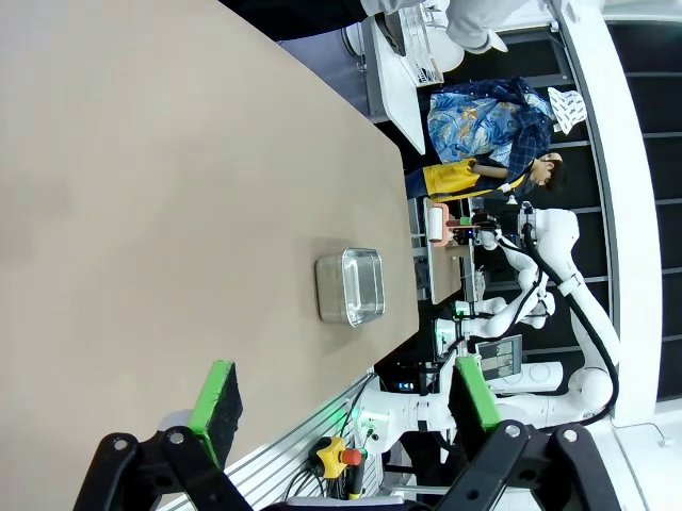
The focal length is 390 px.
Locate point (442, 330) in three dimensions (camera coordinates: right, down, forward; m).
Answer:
(0.587, 0.395, 2.134)

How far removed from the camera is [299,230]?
0.587 metres

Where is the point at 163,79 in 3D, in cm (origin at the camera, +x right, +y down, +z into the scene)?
(-18.6, -19.3, 34.9)

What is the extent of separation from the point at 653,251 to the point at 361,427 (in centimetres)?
424.1

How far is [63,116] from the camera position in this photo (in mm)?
244

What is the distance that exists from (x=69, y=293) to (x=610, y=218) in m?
4.809

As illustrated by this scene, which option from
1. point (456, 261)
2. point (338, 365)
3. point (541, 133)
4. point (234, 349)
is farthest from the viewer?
point (456, 261)

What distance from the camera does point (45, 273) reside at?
0.756 ft

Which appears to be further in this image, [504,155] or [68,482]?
[504,155]

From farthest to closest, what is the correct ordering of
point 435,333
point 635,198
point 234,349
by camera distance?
point 635,198 > point 435,333 > point 234,349

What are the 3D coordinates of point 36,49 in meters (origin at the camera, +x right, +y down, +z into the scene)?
(-0.248, -0.174, 0.210)

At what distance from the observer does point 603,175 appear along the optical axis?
3.749 meters

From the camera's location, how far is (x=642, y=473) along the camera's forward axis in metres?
2.310

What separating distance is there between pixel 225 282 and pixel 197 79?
24.1 centimetres

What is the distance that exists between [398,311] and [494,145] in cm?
127.7

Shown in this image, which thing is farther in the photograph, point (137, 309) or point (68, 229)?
point (137, 309)

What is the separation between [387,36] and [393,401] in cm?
131.1

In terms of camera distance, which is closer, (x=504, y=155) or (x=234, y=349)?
(x=234, y=349)

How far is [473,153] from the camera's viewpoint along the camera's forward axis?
189.8 centimetres

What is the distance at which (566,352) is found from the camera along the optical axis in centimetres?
402.4

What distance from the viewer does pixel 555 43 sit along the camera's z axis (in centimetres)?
424.0

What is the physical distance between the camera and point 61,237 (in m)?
0.246

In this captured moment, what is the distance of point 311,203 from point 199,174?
10.03 inches
